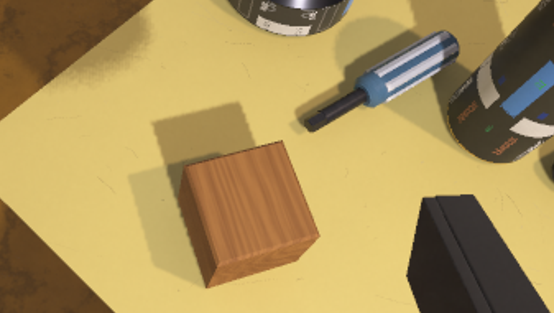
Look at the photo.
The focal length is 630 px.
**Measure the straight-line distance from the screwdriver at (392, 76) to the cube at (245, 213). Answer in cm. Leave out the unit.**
13.2

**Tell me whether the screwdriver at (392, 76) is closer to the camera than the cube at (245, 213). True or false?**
False.

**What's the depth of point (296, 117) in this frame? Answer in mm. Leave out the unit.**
362

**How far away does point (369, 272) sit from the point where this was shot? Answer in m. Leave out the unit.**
0.335

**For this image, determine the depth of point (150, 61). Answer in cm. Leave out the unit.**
35.8

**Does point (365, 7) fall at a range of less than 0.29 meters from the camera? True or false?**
False.

